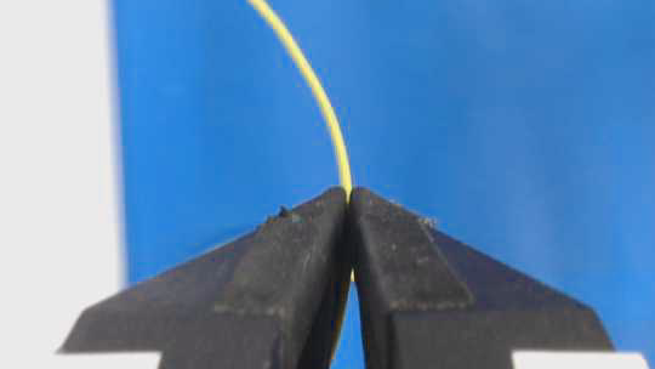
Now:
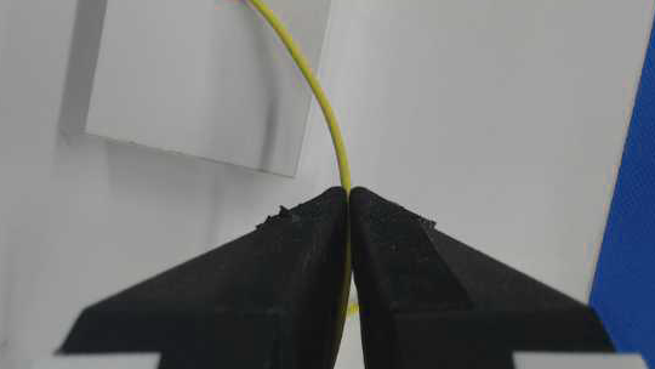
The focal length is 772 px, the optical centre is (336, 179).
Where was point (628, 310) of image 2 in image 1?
hidden
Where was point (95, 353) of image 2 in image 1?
on the gripper
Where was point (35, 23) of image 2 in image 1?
out of view
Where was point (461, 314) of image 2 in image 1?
on the gripper
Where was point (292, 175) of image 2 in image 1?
out of view
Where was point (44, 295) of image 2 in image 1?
out of view
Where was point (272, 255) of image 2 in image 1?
on the gripper
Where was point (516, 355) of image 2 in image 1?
on the gripper
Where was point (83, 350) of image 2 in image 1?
on the gripper
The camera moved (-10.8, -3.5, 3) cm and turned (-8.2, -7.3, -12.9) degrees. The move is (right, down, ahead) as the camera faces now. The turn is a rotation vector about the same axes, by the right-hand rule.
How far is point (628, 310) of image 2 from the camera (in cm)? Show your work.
Match in image 1: hidden, so can't triangulate
Depth: about 22.3 cm
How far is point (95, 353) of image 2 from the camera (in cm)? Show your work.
Match in image 1: it moves with the camera, so can't triangulate
Depth: about 7.1 cm
